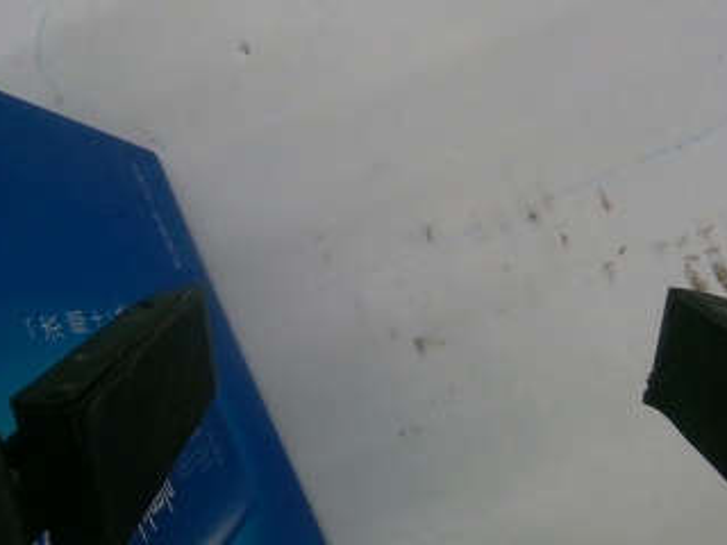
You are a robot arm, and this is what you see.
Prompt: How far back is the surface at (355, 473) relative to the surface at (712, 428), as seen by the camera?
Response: 6.2 in

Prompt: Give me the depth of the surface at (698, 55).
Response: 8.1 in

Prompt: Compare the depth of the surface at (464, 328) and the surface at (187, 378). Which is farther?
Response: The surface at (464, 328)

